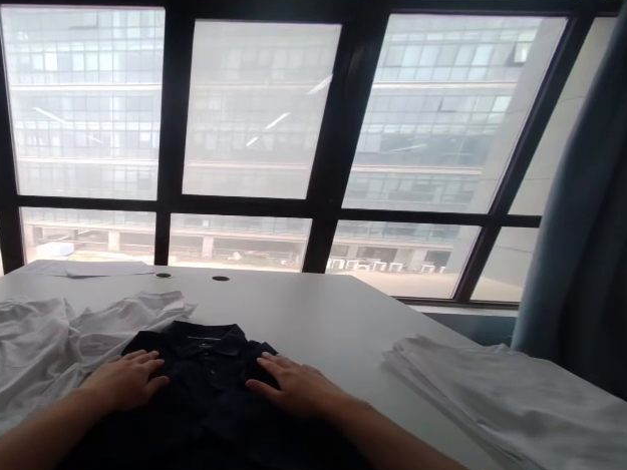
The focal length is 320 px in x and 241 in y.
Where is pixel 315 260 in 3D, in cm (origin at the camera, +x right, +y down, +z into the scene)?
(0.6, 19.0, 191.8)

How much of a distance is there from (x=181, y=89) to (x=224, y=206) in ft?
2.36

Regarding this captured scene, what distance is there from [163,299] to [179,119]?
1175mm

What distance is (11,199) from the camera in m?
1.20

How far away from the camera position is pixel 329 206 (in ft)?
5.97

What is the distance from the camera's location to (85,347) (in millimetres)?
437

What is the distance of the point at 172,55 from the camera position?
1.37 meters

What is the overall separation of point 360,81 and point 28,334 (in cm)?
186.9

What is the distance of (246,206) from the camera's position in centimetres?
161.7

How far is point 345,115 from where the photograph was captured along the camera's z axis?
1.72 m

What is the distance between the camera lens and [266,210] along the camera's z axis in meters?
1.67

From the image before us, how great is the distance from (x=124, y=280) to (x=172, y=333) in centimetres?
50.7

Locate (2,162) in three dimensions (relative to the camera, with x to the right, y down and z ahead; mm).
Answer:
(-1403, -492, 1139)

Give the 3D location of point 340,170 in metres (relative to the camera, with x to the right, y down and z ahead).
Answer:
(0.111, -0.425, 1.827)

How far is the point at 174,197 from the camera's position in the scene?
1430mm

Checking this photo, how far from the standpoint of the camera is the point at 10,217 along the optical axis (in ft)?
4.10
